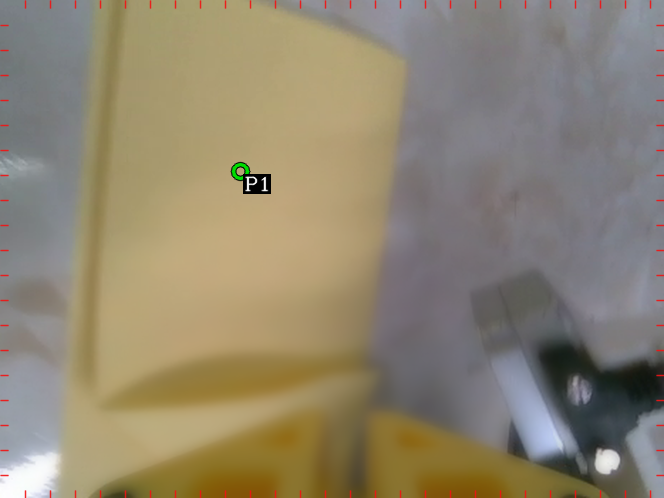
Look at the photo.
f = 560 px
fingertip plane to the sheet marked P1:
0.072m
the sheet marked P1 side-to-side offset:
0.029m left
